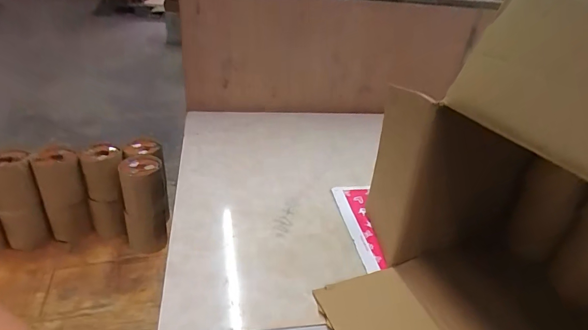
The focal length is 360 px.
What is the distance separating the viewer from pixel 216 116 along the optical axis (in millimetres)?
897

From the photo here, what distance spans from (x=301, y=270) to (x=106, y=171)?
1.648ft

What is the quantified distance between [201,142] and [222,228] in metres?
0.276

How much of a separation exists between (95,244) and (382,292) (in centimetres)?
70.8

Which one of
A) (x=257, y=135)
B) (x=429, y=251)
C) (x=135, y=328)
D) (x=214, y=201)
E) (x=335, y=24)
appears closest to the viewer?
(x=429, y=251)

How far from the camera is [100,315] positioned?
701mm

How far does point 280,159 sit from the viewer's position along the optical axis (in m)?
0.754

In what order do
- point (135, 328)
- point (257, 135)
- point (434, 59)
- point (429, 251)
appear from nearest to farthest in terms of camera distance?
point (429, 251), point (135, 328), point (257, 135), point (434, 59)

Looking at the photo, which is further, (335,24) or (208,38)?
(335,24)

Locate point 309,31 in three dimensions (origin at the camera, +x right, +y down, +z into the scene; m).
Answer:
(0.039, -0.337, 0.918)

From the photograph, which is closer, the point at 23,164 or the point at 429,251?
the point at 429,251

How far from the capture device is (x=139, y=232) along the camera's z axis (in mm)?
827

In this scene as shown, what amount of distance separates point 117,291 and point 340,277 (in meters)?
0.511

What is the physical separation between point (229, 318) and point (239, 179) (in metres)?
0.288

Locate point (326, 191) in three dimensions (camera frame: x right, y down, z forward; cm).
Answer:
(6.0, 4.9, 67.3)

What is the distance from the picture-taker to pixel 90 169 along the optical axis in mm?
774

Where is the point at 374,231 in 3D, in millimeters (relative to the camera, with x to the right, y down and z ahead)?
(128, 106, 580)

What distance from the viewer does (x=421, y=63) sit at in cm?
105.2

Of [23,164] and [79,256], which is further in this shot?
[79,256]

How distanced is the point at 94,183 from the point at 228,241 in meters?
0.436

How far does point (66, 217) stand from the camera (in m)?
0.826

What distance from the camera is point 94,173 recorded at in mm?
771

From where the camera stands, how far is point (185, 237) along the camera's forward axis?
0.518m
